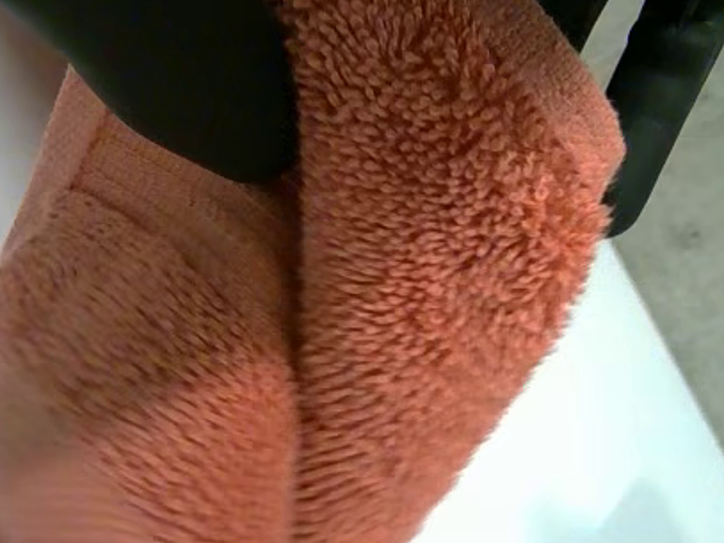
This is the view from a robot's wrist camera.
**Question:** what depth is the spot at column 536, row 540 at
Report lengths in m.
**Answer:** Around 0.389 meters.

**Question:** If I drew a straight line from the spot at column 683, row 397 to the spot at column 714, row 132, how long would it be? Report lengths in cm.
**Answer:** They're about 25.9 centimeters apart.

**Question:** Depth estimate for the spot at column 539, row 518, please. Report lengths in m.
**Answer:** It's about 0.401 meters away.

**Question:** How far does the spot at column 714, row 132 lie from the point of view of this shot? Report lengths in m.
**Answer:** Somewhere near 0.658 meters.

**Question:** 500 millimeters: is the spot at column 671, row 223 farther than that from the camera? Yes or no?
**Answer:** yes

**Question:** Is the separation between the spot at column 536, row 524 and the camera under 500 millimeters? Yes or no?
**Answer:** yes

